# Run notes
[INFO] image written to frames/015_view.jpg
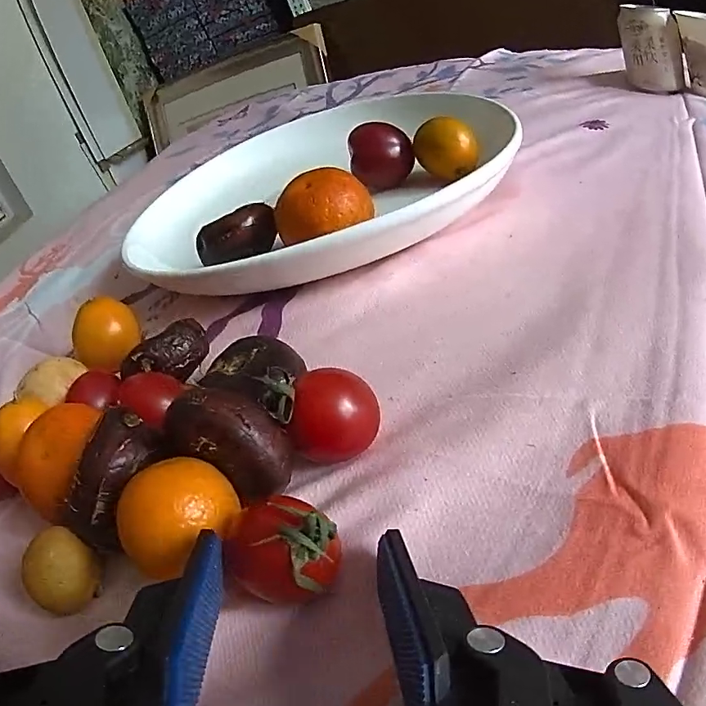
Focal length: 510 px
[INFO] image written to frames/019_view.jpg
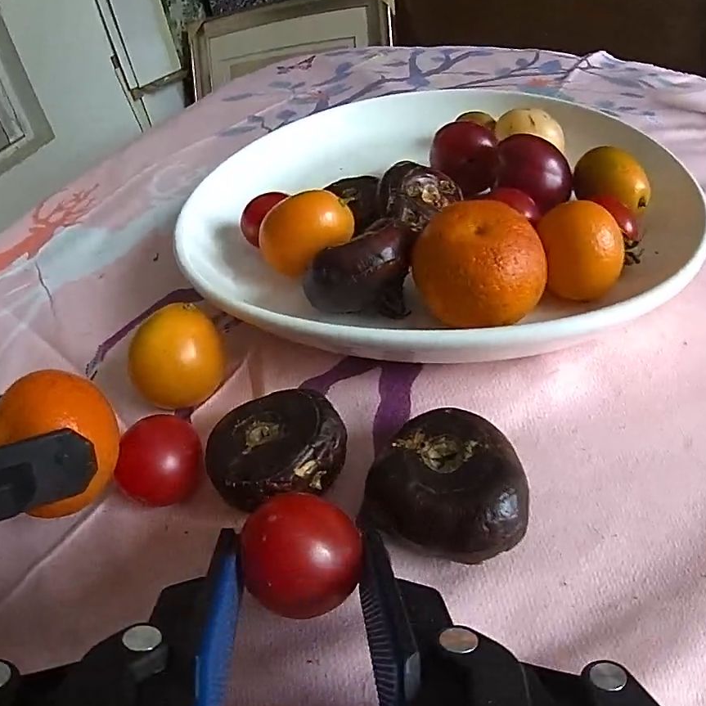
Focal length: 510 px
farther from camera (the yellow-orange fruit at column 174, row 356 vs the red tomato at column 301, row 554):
The yellow-orange fruit.
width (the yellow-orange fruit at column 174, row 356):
3.8 cm.
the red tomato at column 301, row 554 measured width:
2.7 cm.
